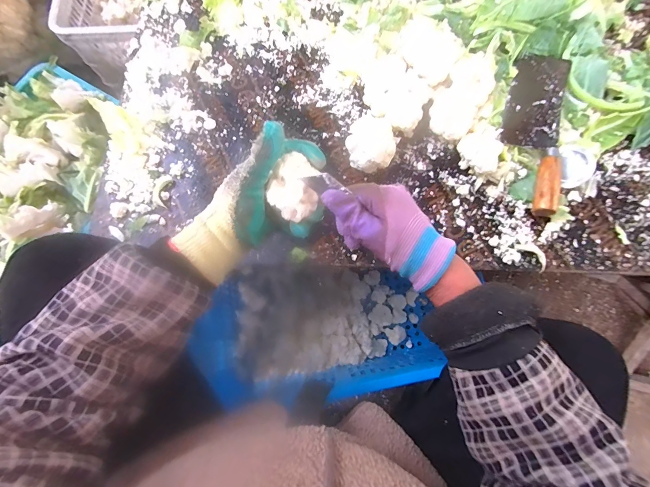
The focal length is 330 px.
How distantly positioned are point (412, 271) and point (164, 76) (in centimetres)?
56.4

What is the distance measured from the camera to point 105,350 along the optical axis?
0.923 feet

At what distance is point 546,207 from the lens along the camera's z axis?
46.9cm

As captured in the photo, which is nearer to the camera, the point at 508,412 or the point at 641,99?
the point at 508,412

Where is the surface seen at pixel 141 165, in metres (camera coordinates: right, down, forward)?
(-0.297, -0.126, 0.528)

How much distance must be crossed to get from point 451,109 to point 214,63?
16.66 inches

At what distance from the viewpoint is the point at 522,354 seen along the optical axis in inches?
10.98

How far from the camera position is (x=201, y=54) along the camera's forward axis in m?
0.584

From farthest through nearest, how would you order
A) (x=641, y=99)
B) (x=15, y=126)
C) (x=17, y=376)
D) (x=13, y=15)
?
(x=13, y=15)
(x=15, y=126)
(x=641, y=99)
(x=17, y=376)

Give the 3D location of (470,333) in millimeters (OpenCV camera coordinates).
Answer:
(128, 80, 286)

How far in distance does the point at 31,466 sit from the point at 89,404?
0.050 metres

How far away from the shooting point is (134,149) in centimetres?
52.9

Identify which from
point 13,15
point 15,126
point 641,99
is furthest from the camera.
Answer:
point 13,15

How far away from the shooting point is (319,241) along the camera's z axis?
1.620 feet

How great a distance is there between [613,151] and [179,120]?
72.9cm

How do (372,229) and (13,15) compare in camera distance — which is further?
(13,15)

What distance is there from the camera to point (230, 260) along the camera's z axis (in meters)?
0.344

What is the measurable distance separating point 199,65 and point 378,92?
1.067ft

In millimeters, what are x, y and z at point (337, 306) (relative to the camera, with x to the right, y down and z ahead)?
(29, 151, 776)

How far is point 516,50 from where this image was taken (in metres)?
0.547

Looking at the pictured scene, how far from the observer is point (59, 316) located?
288 mm

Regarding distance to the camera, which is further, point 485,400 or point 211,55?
point 211,55

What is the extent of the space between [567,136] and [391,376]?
49.6cm
